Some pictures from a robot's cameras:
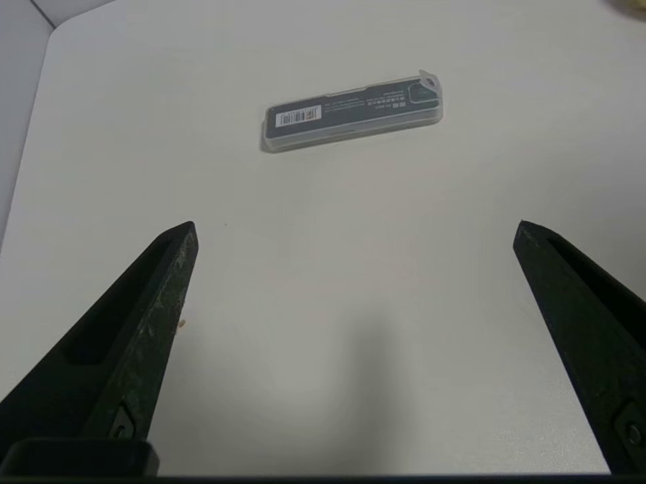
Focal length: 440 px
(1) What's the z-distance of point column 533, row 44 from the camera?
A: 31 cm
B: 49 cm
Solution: A
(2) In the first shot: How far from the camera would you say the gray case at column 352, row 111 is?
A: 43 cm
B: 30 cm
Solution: B
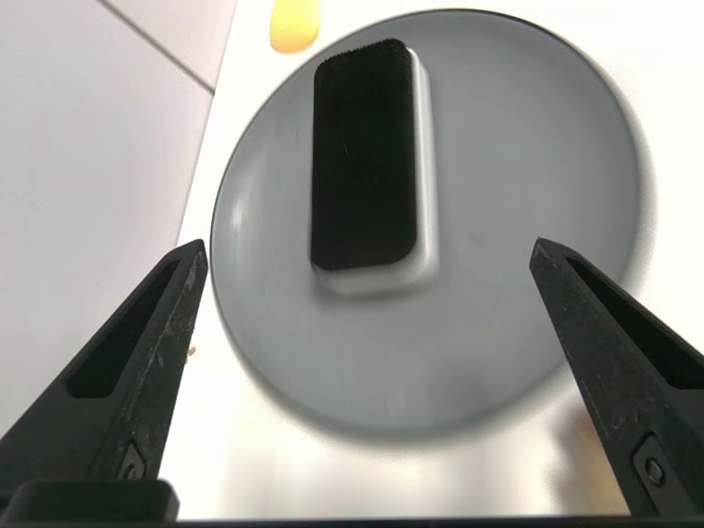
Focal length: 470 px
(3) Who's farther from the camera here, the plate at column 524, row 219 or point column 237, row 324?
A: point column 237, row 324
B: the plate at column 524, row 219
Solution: A
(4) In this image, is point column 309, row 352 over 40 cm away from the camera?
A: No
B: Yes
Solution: A
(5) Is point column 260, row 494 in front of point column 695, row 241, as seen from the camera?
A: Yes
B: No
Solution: B
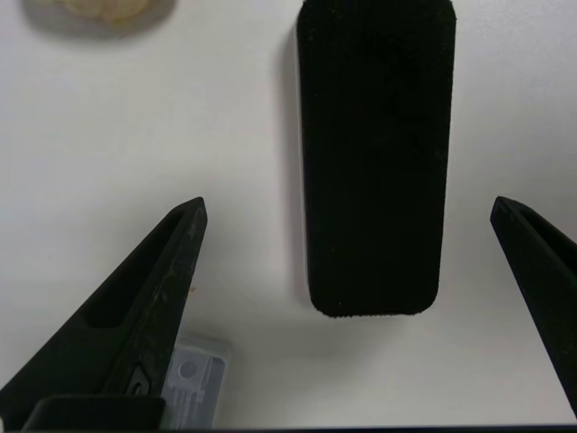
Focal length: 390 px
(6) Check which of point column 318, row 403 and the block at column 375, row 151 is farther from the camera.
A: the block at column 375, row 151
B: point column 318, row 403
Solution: B
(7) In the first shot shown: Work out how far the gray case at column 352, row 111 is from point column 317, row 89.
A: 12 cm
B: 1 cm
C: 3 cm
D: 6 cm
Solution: D
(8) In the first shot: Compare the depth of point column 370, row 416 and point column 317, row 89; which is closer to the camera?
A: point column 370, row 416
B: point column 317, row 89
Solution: A
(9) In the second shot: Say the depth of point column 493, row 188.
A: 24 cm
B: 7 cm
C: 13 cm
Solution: A
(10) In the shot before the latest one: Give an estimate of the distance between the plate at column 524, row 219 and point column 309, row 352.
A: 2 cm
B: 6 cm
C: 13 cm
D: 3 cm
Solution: C
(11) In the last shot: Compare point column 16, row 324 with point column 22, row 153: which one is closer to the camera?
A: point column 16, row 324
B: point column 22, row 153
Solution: B
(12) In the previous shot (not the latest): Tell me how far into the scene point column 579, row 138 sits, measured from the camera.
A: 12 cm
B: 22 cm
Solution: B
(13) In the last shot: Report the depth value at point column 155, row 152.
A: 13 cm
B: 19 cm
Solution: B
